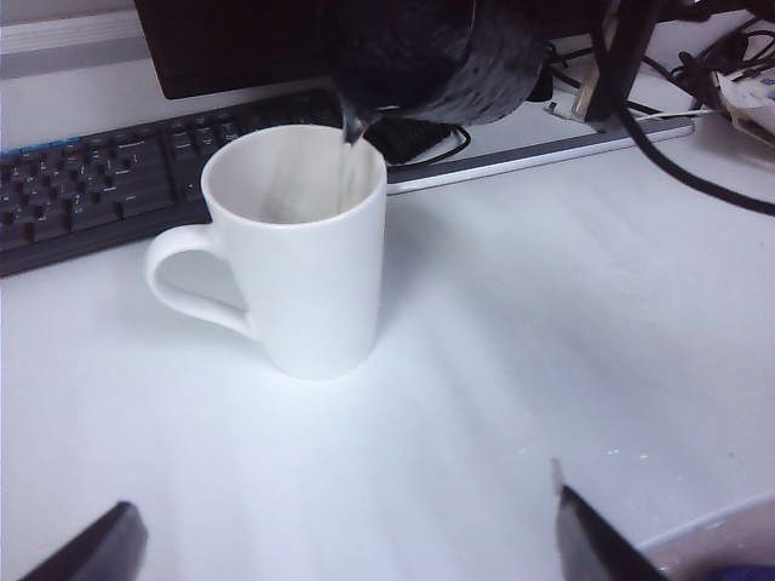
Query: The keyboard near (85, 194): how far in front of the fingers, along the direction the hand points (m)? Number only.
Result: 0.321
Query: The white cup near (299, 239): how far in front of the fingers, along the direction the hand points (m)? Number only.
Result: 0.153
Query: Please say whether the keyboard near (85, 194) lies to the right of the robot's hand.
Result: No
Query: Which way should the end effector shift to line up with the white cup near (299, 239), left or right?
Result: left
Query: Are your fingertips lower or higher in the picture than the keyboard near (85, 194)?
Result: Lower
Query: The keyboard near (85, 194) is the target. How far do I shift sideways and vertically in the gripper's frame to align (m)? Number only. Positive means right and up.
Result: (-0.222, -0.054)
